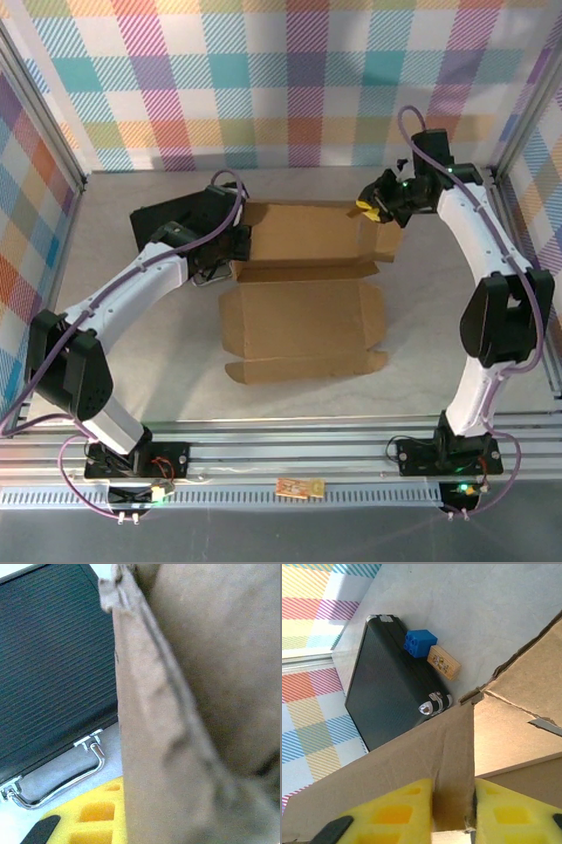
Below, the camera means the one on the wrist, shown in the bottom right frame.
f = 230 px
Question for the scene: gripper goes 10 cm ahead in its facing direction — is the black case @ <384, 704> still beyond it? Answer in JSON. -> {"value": true}
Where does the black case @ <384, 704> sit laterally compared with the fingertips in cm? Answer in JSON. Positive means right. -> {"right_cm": -12.3}
